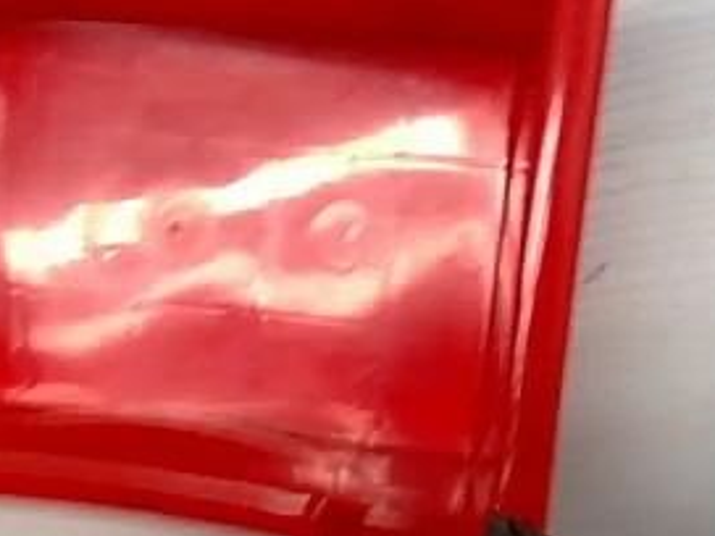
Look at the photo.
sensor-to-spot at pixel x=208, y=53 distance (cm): 26.3
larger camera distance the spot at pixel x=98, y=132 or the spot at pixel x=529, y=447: spot at pixel x=98, y=132
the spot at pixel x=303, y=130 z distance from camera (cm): 26.1
